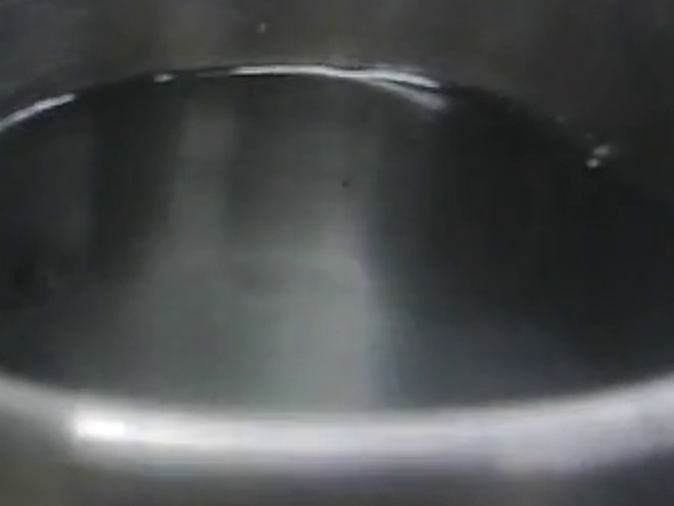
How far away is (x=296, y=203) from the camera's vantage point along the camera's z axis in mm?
141

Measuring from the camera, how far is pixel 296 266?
142 millimetres

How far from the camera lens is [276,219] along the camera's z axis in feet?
0.463

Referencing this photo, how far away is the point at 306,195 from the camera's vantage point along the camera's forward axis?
0.141m

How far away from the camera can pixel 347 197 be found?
0.141 metres
